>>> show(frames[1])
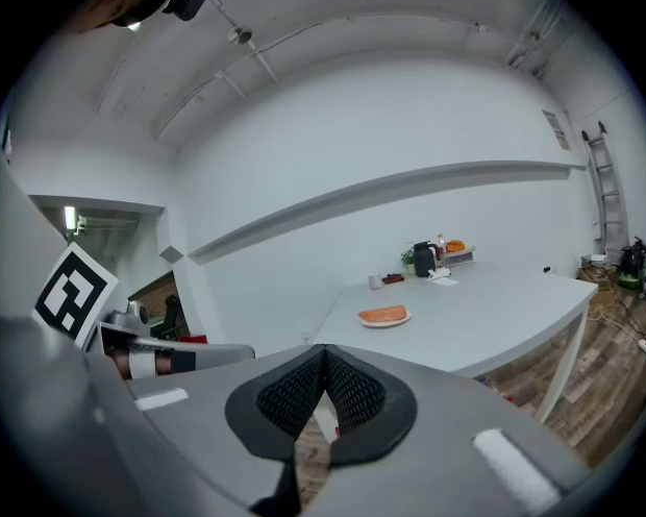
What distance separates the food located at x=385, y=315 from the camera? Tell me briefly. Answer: I'd say 483 mm.
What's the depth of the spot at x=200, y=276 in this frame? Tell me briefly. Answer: Maybe 1586 mm.
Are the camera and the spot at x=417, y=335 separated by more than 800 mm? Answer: No
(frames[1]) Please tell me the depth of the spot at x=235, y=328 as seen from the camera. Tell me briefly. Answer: The spot at x=235, y=328 sits about 1543 mm away.
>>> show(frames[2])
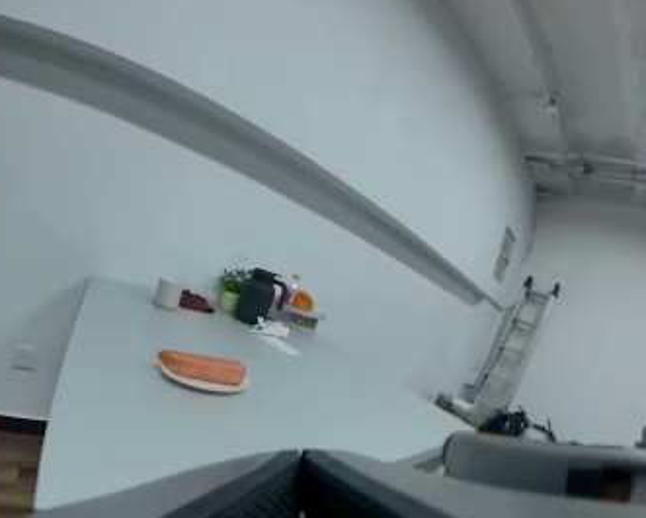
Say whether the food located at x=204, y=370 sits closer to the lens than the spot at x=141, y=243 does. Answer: Yes
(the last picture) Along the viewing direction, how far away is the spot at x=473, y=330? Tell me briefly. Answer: Roughly 2978 mm.
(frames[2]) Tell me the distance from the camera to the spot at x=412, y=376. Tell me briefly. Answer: It's about 2339 mm away.
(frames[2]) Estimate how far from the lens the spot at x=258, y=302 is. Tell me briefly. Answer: 1037 mm, roughly.
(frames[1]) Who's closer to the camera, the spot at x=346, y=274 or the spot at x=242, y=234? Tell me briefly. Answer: The spot at x=346, y=274, it seems.
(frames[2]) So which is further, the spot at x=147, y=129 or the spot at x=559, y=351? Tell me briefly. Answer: It would be the spot at x=559, y=351.
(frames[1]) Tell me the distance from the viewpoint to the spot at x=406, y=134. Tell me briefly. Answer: Maybe 902 mm.
